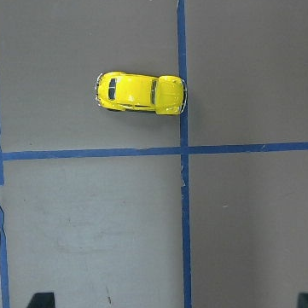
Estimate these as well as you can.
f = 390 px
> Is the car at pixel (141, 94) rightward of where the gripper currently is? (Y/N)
N.
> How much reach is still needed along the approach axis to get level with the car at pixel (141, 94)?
~31.7 centimetres.
